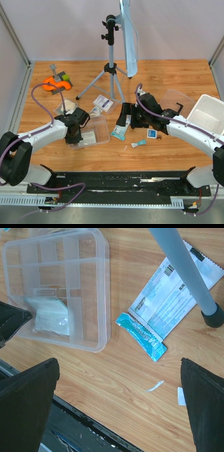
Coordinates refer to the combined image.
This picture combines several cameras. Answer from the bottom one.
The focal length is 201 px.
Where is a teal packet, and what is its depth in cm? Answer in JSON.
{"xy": [142, 336], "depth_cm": 25.3}
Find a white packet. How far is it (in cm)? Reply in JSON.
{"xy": [172, 291], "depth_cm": 22.4}
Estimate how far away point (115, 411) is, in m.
0.310
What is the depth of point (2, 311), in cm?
29.6
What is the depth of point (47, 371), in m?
0.128
